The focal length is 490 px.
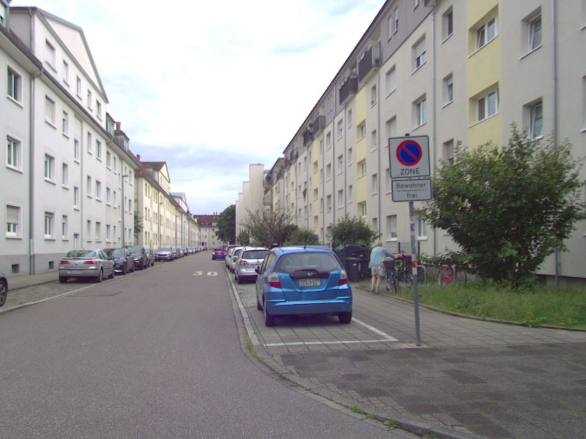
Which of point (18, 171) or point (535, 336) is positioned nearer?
point (535, 336)

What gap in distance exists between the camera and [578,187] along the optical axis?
39.0 ft

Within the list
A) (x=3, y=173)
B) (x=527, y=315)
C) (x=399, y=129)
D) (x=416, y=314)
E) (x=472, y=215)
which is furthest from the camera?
(x=399, y=129)

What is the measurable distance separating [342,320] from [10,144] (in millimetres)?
19179

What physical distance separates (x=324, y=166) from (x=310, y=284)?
38153 millimetres

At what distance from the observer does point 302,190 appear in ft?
192

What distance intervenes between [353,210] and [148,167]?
143 ft

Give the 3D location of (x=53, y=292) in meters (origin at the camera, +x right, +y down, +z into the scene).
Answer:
(-8.46, 2.49, 16.47)

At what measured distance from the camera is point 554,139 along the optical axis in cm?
1564

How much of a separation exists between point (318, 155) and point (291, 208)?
18825 mm

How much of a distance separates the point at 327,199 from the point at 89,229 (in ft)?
70.0

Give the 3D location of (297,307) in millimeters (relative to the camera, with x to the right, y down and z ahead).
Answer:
(76, 1568, 9023)

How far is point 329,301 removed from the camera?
29.9 feet

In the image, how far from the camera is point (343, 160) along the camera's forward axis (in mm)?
39632

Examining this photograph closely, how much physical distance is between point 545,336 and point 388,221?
70.7 ft

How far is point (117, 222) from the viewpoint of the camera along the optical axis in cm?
4418

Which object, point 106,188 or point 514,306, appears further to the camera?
point 106,188

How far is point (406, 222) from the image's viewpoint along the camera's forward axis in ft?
88.1

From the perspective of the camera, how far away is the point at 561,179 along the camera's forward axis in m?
11.9

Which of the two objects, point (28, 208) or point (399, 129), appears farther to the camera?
point (399, 129)

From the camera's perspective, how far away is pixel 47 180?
25624mm

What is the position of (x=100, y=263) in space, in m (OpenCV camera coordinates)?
(-8.10, 1.81, 19.86)

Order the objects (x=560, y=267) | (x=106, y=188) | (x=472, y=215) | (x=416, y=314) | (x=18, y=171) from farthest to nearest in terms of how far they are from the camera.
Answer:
(x=106, y=188) > (x=18, y=171) > (x=560, y=267) > (x=472, y=215) > (x=416, y=314)
